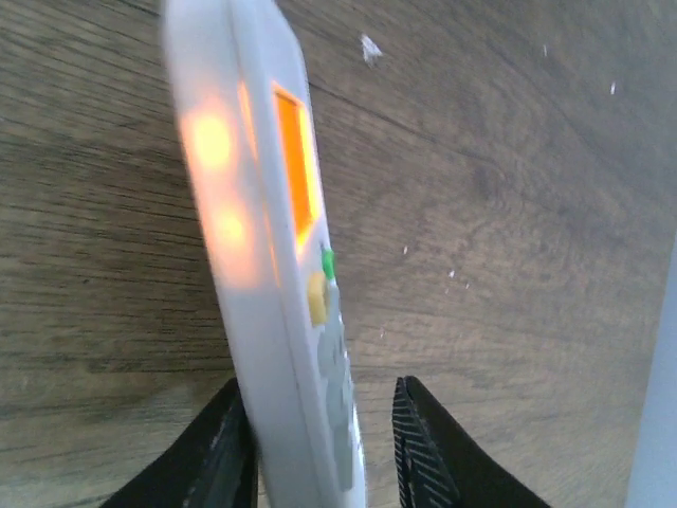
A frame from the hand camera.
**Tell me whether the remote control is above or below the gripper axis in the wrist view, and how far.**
up 2.8 inches

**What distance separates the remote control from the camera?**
about 2.1 inches

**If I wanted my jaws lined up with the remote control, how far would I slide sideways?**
left 0.6 inches

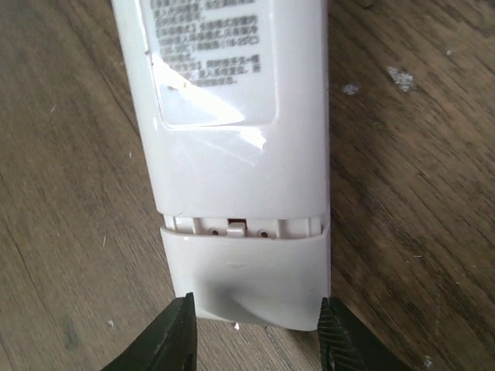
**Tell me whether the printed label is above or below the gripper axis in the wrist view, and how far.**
up 2.8 inches

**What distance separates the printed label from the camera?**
about 3.1 inches

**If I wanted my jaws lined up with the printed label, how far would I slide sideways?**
left 0.6 inches

